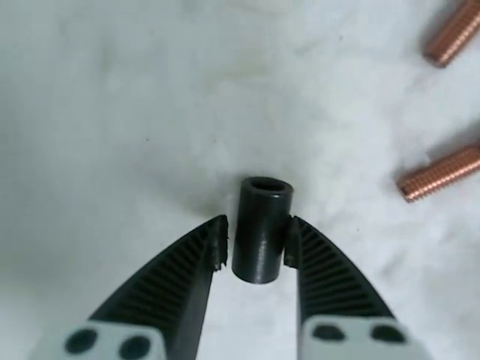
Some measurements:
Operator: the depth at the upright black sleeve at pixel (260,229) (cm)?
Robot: 11.8
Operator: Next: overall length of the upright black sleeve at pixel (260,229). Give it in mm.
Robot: 40
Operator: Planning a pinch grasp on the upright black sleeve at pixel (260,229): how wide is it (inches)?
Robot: 0.7
